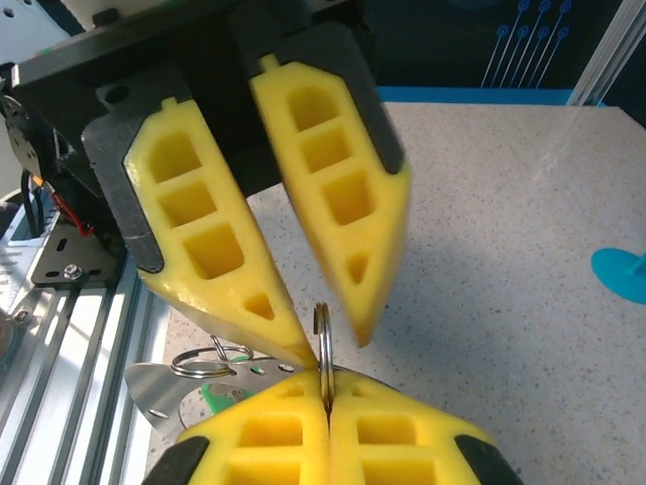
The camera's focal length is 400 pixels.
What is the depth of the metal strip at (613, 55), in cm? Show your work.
True size ≈ 5.4 cm
Endpoints: (598, 47), (625, 62)
Size in pixels = sqrt((625 - 598)^2 + (62 - 47)^2) = 31 px
Depth = focal length * true size / size in pixels = 400 * 5.4 / 31 = 69.7 cm
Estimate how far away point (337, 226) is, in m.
0.086
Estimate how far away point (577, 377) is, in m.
0.327
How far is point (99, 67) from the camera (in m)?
0.095
